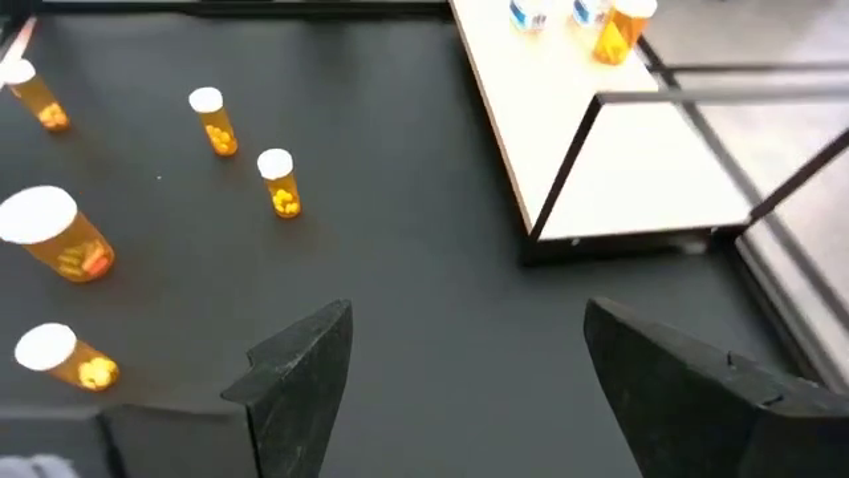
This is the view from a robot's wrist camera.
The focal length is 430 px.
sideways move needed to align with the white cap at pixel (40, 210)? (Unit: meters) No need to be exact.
left 0.28 m
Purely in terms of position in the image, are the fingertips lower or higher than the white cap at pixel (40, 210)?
lower
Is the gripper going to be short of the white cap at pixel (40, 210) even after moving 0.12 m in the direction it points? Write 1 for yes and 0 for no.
1
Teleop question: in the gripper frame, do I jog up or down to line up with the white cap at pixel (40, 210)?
down
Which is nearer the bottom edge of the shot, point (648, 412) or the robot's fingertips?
point (648, 412)
